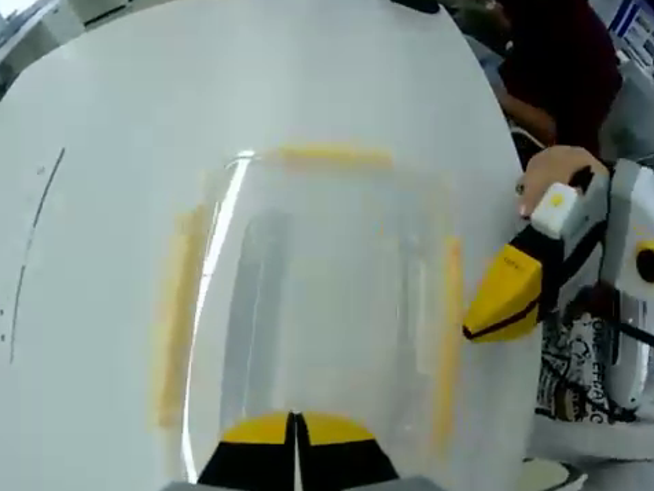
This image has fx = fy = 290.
> What's the distance to the white table at (92, 224) from the camera position? No need to be exact. Tell me briefly.
9 in.
> Please report the distance between the lens and the spot at pixel (511, 362). No need to be exact. Tell me briefly.
It's roughly 8 in from the lens.
> Distance of the spot at pixel (345, 217) from the lens? No need to be exact. Tell me briefly.
Depth: 9 in.
> Give the depth of the spot at pixel (330, 201) relative to the camera. No need to be exact. Tell me briefly.
The camera is 9 in from the spot at pixel (330, 201).
> I want to know how far the spot at pixel (88, 310) is from the camera. No need to be exact. Tell me briefly.
It's about 8 in away.
> Give me the range from the camera to the spot at pixel (221, 113). No need to be exact. Tell me briefly.
The spot at pixel (221, 113) sits about 11 in away.
